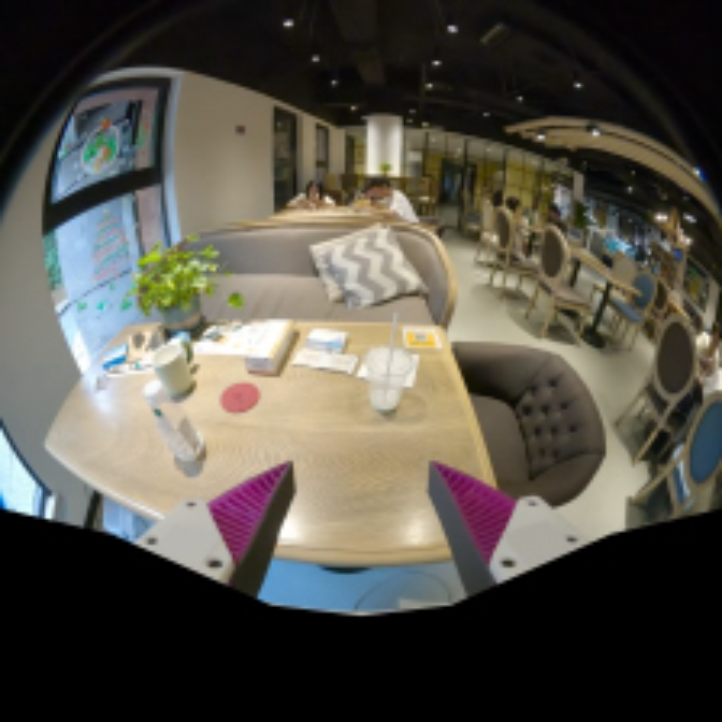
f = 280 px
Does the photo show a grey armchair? Yes.
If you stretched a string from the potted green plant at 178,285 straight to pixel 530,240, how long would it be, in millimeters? 4387 mm.
